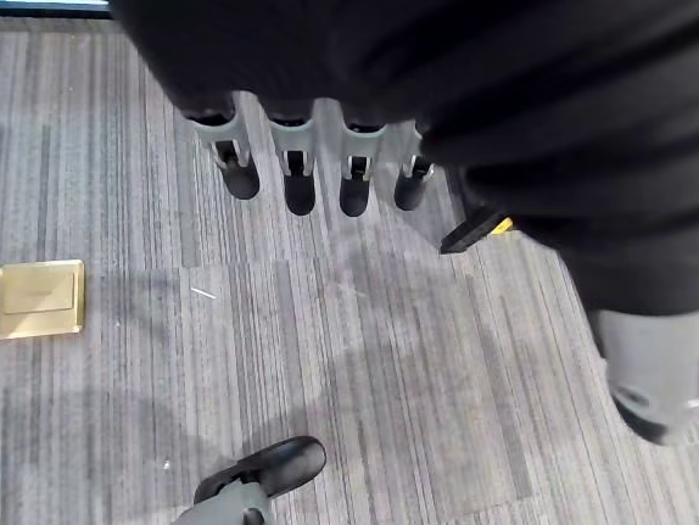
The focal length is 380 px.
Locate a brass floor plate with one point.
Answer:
[40, 297]

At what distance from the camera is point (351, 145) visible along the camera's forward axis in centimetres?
16.3

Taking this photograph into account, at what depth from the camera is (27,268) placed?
1.869 feet

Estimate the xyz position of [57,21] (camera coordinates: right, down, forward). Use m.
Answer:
(-0.523, -0.433, 0.692)

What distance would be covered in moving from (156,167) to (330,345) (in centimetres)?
43.1

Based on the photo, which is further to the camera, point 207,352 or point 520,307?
point 520,307

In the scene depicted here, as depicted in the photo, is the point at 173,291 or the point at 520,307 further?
the point at 520,307

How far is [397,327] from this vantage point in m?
0.68

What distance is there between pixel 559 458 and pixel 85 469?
2.541ft

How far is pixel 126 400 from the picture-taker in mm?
559

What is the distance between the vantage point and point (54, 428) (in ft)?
1.74

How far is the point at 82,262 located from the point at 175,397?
0.26 m

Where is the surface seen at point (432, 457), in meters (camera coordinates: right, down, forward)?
(0.143, 0.334, 0.632)

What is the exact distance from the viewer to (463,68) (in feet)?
0.17

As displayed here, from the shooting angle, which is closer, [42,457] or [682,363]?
[682,363]

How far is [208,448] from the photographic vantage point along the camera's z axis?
0.56 m

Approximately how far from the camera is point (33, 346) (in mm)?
551

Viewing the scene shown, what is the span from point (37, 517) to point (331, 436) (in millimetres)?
422
